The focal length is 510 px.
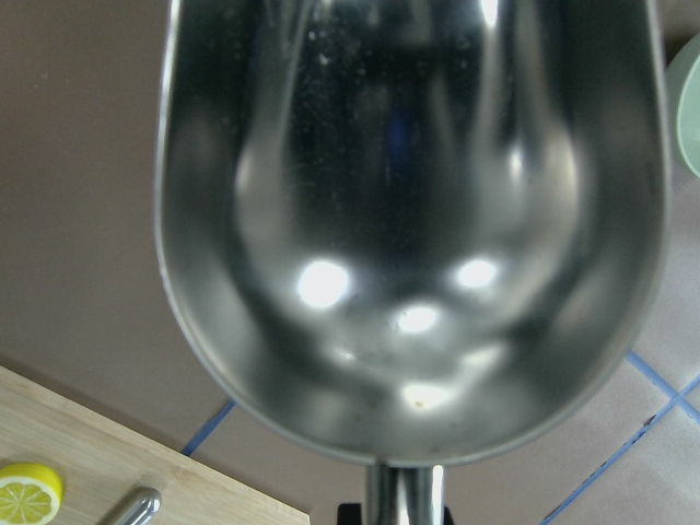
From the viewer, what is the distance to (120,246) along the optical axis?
1.275 feet

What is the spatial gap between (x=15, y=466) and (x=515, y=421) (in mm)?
474

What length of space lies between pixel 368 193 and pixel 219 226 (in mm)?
29

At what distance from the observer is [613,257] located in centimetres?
9.4

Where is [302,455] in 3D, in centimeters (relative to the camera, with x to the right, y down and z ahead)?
(-4.8, 19.0, 49.4)

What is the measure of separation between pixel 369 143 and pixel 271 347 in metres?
0.043

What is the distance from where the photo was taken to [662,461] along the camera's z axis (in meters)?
0.595

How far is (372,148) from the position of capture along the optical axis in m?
0.099

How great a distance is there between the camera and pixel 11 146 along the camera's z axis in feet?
1.148

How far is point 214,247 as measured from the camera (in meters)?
0.096

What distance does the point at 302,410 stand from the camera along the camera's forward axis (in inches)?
3.37

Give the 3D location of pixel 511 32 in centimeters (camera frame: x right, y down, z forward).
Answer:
(3.1, -4.5, 9.8)

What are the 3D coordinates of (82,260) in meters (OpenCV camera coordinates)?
(-0.206, 0.000, 0.387)

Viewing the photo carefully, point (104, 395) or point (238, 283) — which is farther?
point (104, 395)

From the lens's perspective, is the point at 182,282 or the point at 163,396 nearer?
the point at 182,282

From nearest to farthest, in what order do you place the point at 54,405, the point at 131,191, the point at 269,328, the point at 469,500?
1. the point at 269,328
2. the point at 131,191
3. the point at 54,405
4. the point at 469,500

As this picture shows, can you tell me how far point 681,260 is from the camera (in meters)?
0.492

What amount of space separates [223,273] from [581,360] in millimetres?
66

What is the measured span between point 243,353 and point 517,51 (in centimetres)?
7.8

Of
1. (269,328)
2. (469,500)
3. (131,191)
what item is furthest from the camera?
(469,500)

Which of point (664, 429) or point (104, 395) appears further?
point (664, 429)

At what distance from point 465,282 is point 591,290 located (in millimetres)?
23

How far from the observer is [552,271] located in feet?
0.310
